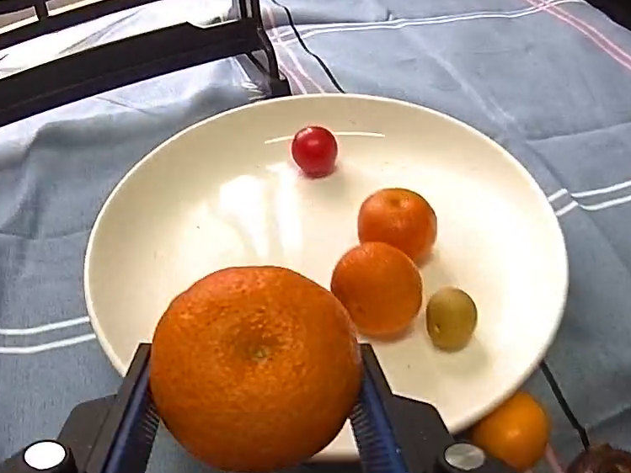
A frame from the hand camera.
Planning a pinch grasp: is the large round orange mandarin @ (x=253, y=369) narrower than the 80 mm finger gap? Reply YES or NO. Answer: YES.
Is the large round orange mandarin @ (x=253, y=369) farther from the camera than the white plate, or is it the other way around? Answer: The white plate.
